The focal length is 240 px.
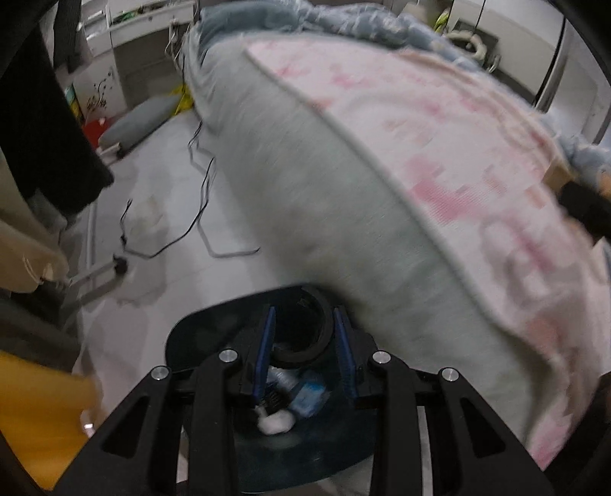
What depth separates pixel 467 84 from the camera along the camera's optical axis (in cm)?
32.1

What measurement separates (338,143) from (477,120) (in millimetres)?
294

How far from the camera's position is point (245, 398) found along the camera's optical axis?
2.46 inches

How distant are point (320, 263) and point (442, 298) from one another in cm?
12.8

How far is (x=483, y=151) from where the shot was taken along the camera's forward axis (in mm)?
188

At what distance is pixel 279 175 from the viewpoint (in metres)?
0.271

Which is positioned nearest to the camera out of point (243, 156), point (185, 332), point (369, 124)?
point (369, 124)

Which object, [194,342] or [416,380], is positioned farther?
[194,342]

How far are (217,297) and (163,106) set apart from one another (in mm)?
1078

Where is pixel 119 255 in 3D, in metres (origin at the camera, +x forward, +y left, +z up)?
(0.548, 0.555, -0.006)

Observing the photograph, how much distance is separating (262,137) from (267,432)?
0.513 metres

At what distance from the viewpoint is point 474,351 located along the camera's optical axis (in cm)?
11.6

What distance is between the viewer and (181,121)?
0.930 m

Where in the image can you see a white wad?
(277, 422)

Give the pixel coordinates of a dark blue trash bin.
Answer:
(199,336)

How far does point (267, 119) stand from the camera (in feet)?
0.908

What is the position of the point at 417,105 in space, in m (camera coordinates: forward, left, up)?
(0.223, -0.142, 0.184)

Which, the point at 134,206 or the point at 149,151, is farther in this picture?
the point at 149,151

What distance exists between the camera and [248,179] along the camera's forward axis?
0.384 m
